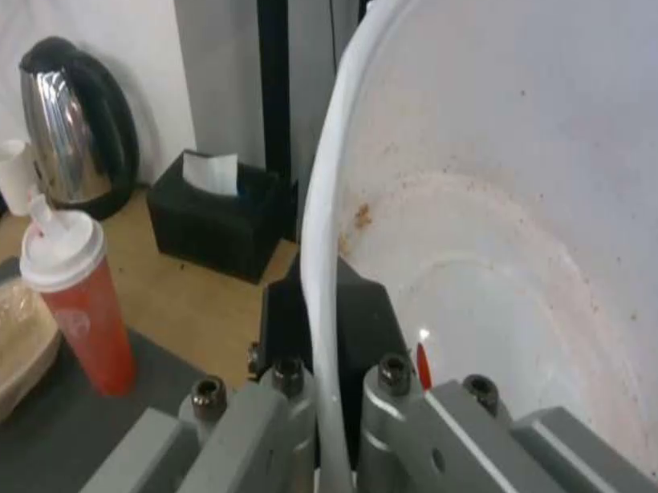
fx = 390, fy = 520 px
**Would the white lid make it through a 5.7 inches-wide passage? Yes or no?**
Yes.

**What's the camera depth reading for the white lid in inches?**
16.5 inches.

